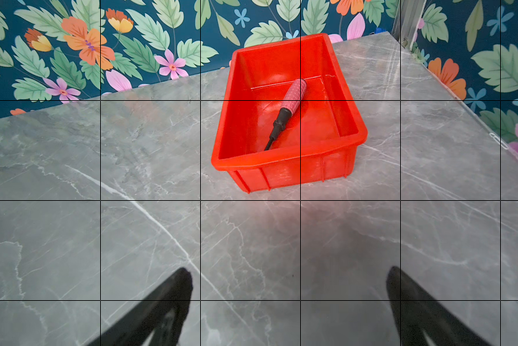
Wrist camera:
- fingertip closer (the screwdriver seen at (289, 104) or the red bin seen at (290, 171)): The red bin
